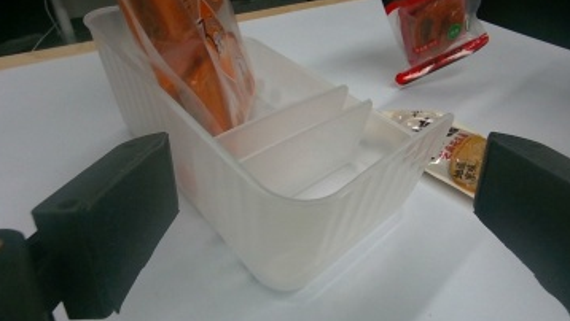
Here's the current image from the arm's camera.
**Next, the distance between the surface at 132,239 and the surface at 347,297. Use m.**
Somewhere around 0.155 metres.

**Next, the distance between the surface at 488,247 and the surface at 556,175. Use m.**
Somewhere around 0.197 metres.

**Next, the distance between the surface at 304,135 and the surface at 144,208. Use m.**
Somewhere around 0.143 metres.

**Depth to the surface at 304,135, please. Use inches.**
8.4 inches or so.

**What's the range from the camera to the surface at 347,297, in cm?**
Close to 19.9 centimetres.

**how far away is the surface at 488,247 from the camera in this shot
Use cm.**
It's roughly 23.2 centimetres from the lens.

